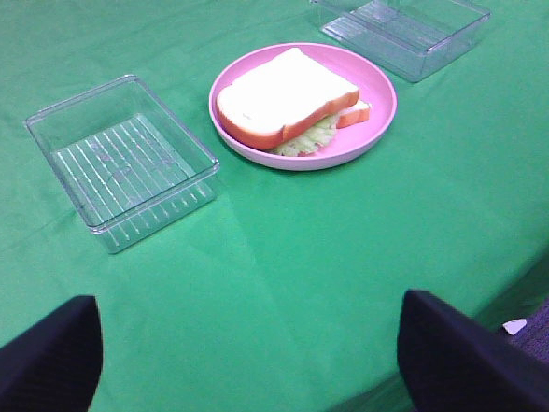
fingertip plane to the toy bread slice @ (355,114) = 16.4 in
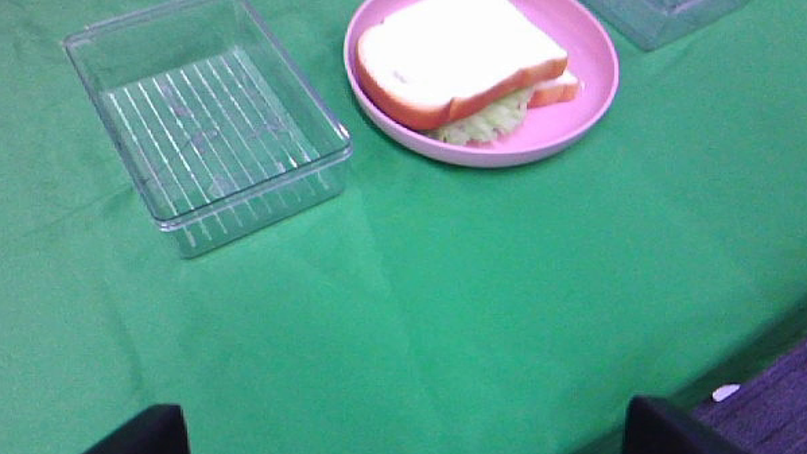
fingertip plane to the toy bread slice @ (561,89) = 16.7 in
